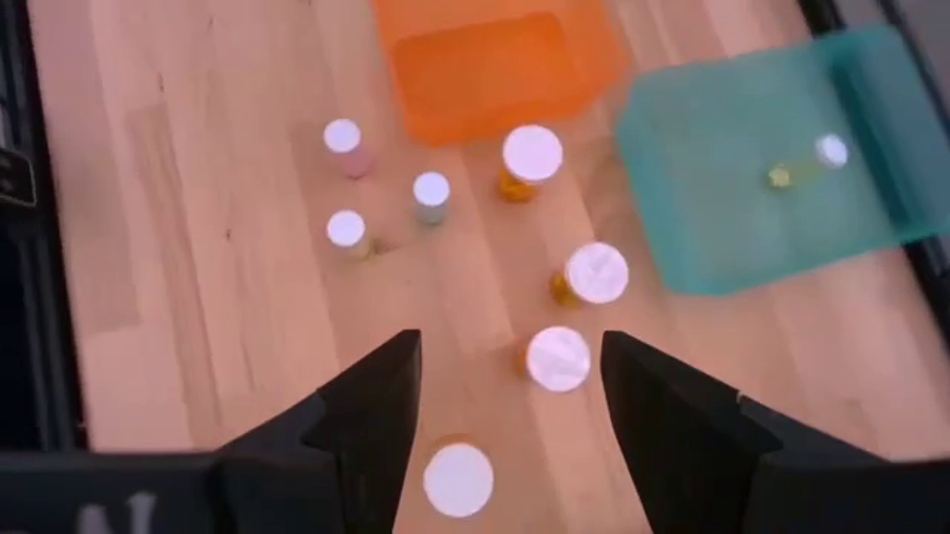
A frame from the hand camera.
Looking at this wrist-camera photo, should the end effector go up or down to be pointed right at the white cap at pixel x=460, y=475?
Down.
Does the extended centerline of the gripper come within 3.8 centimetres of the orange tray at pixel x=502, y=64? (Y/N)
N.
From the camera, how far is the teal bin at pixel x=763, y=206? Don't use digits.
Forty-two centimetres.
